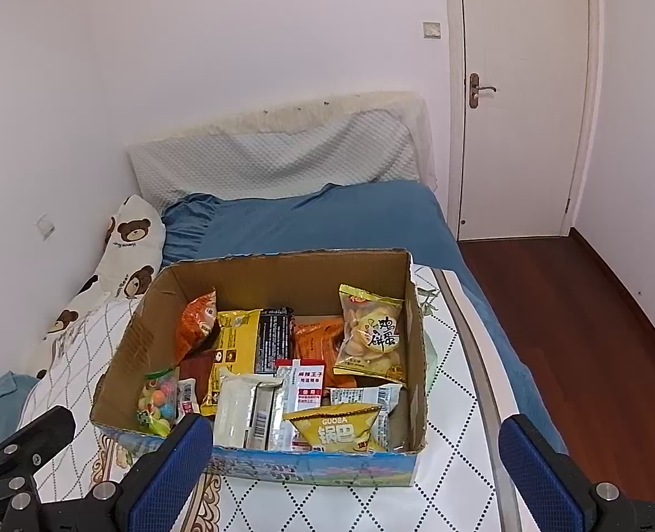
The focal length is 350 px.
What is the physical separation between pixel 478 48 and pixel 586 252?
1.359 metres

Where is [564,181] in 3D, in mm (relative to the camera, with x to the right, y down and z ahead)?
(1347, -546, 1624)

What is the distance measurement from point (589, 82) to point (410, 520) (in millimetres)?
2018

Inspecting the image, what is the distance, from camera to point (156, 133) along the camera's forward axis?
1576 millimetres

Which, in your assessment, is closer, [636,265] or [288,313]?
[288,313]

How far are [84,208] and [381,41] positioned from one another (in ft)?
5.022

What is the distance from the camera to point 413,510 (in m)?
0.264

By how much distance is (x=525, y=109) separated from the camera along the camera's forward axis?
1423 millimetres

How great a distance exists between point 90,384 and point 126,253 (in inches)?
42.02

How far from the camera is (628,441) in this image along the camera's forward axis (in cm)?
82.1

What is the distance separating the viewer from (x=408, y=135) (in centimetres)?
154.4

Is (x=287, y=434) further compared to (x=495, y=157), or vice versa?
(x=495, y=157)

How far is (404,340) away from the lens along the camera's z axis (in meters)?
0.402

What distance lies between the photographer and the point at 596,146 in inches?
54.71

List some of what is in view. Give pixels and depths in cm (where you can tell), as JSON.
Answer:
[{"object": "biscuit bag", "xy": [370, 337], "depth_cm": 40.1}, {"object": "yellow GUOBA bag", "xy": [337, 430], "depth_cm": 27.2}, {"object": "closed door", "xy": [519, 82], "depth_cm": 134.7}, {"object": "open cardboard box", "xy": [416, 328]}]

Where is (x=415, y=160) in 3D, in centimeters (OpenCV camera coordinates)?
(42.3, -53.5, 162.6)

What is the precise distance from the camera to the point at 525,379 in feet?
1.159

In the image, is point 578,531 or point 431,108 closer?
point 578,531
